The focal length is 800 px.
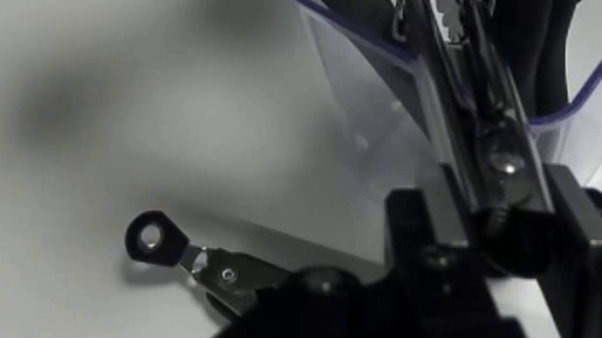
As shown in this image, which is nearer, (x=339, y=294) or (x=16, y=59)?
(x=339, y=294)

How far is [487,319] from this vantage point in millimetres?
105

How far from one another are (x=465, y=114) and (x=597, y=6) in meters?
0.272

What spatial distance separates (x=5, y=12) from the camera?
19.20 inches

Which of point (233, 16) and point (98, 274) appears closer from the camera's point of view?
point (98, 274)

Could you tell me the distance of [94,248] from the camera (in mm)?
410

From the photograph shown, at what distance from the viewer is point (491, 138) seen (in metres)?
0.169

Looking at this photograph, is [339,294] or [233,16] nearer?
[339,294]

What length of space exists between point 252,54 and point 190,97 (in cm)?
4.2

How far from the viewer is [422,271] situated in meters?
0.120

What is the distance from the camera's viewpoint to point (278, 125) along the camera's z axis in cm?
42.1

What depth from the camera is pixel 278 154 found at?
413 millimetres

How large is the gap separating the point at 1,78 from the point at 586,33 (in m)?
0.324

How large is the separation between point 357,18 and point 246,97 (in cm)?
18.9

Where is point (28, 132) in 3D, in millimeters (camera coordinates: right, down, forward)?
(-148, -20, 447)

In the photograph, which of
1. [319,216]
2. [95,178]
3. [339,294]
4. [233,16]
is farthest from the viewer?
[233,16]

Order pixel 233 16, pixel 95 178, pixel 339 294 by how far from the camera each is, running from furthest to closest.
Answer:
pixel 233 16 > pixel 95 178 > pixel 339 294

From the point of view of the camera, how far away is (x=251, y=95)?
1.417ft

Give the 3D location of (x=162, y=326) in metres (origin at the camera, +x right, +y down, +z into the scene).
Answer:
(-0.065, 0.074, 0.386)

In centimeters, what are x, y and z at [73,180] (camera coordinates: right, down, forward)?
(-11.9, 0.6, 42.9)

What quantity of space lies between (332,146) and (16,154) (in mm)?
172

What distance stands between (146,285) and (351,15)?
0.201 meters

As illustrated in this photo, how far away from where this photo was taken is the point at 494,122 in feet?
0.565
